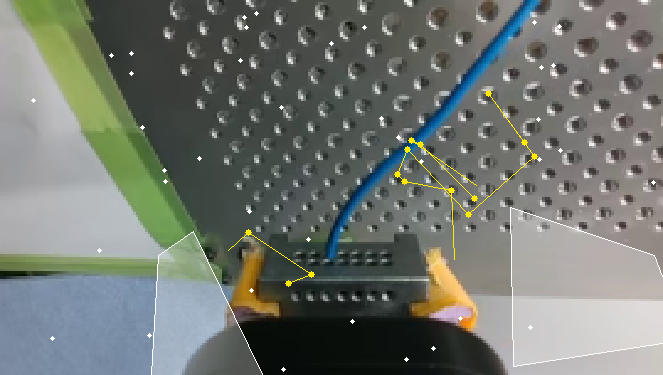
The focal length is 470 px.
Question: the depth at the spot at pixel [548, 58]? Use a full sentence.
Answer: Seen from the camera, the spot at pixel [548, 58] lies at a depth of 211 mm.

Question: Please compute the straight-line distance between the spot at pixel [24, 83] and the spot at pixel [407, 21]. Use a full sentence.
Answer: The direct distance between the spot at pixel [24, 83] and the spot at pixel [407, 21] works out to 232 mm.

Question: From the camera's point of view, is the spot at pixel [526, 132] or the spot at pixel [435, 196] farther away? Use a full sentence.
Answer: Out of the spot at pixel [435, 196] and the spot at pixel [526, 132], the one further from the camera is the spot at pixel [435, 196].

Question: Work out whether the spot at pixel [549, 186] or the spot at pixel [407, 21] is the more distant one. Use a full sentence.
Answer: Comparing the spot at pixel [549, 186] with the spot at pixel [407, 21], the object at greater depth is the spot at pixel [549, 186].

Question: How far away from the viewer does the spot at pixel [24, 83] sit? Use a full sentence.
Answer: The distance from the camera to the spot at pixel [24, 83] is 285 mm.

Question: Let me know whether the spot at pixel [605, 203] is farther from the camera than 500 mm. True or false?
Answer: false

